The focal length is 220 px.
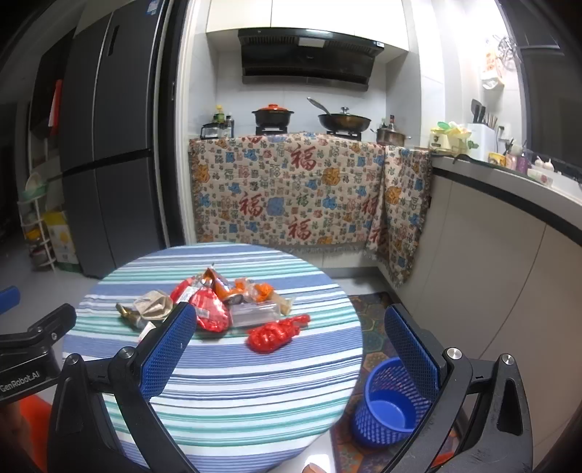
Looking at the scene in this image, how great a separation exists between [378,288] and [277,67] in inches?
63.34

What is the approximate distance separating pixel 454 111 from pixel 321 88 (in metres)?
0.96

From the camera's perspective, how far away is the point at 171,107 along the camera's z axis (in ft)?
2.74

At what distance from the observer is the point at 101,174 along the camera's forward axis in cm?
94.5

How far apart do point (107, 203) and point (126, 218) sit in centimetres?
17.3

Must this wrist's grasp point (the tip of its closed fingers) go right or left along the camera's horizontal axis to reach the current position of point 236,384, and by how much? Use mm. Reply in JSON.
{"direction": "left", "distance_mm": 82}

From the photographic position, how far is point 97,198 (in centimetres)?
100.0

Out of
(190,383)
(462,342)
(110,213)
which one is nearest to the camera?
(190,383)

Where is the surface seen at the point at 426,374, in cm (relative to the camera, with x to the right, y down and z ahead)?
(5.2, 5.1, 6.3)

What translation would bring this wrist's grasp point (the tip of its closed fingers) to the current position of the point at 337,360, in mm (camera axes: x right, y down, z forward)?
(83, 169, 214)

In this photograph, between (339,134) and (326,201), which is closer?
(326,201)

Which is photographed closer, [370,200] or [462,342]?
[462,342]

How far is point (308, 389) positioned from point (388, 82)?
1.89 m

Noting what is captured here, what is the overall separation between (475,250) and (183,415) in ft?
2.68

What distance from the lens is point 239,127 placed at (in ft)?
5.00

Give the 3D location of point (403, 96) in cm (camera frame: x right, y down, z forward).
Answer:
(76.5, -95.9, 112.6)

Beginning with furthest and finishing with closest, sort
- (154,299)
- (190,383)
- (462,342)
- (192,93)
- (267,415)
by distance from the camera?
(192,93) → (462,342) → (154,299) → (190,383) → (267,415)

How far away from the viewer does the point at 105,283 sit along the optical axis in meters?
0.48

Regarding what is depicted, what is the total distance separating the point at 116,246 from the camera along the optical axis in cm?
114.7

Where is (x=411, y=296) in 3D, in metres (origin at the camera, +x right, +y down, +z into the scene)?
(0.567, 0.258, 0.914)

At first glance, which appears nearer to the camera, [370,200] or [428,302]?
[428,302]

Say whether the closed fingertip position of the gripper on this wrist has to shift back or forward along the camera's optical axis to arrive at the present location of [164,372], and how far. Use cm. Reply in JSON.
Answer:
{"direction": "back", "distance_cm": 5.8}

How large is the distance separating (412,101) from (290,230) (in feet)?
3.65

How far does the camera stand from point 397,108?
1245 mm

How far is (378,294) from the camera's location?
4.023ft

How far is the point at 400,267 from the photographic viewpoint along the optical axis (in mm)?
959

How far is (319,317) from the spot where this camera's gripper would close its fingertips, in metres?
0.34
